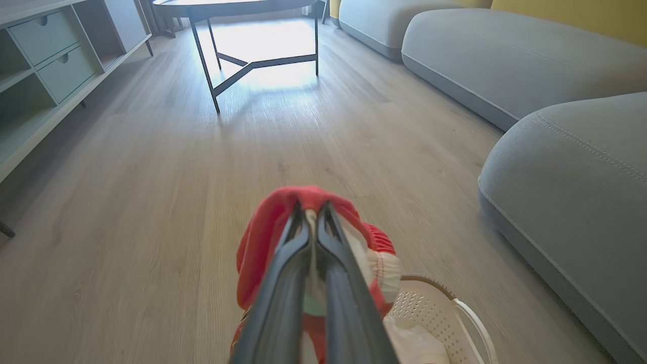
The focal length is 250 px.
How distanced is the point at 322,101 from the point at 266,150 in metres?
0.486

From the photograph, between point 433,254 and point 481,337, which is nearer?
point 481,337

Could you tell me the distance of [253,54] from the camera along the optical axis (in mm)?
2032

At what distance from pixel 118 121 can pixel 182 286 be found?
1061 millimetres

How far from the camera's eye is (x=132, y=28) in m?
1.600

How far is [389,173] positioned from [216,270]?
0.626m

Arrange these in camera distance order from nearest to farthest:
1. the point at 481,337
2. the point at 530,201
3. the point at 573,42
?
the point at 481,337
the point at 530,201
the point at 573,42

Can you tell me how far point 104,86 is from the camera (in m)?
1.555

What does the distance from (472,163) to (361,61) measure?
1195 mm

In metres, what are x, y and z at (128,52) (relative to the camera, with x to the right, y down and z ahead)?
(-1.207, -0.766, 1.506)

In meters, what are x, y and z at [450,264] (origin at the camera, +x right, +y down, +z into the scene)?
(0.330, 0.231, 0.614)

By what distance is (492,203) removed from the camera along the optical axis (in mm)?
605

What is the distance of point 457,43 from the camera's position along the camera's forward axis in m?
1.123

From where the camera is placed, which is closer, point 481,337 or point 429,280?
point 481,337

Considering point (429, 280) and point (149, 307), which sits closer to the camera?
point (429, 280)

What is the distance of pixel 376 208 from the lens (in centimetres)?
76.1

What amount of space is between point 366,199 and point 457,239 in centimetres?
27.8

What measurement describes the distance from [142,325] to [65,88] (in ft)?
3.464

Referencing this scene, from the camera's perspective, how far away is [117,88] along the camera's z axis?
1529mm

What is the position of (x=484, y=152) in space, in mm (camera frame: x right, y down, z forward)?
(644, -82, 950)

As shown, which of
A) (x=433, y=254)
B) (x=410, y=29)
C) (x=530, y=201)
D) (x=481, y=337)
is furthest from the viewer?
(x=410, y=29)

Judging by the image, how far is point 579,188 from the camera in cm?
41.7

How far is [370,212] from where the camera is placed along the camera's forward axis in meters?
0.749
